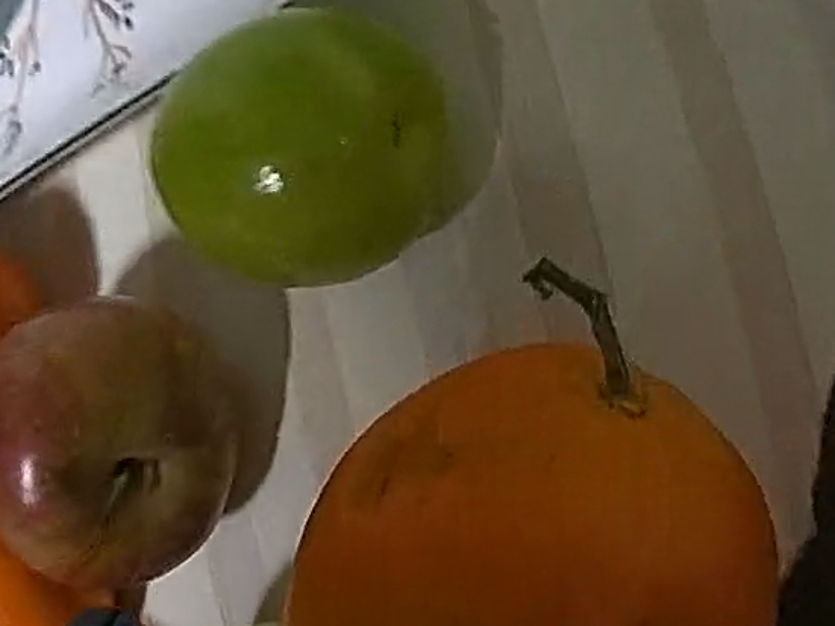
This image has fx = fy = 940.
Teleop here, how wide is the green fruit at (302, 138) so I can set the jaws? 5.8 cm, roughly.
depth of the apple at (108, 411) 17.6 cm.
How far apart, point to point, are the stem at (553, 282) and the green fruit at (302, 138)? Looks like 5.7 cm.
